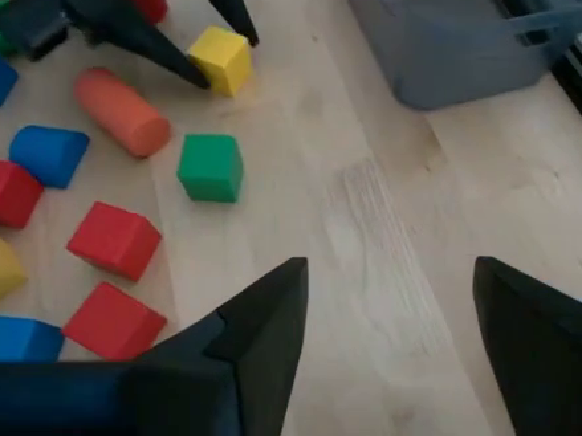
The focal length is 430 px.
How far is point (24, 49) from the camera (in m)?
0.235
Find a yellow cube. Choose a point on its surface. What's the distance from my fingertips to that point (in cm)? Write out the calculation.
Where the fingertips would meet: pixel (393, 272), depth ≈ 10.9 cm
Yellow cube: pixel (220, 52), depth ≈ 28.2 cm
Forward = object depth - fingertip depth = 28.2 - 10.9 = 17.3 cm
Right of the fingertips ≈ -9.7 cm
Down from the fingertips ≈ -11.5 cm
Total distance = √(forward² + right² + down²) = √(17.3² + (-9.7)² + (-11.5)²) = 22.9 cm
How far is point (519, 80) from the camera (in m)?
0.308
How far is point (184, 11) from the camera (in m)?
0.339
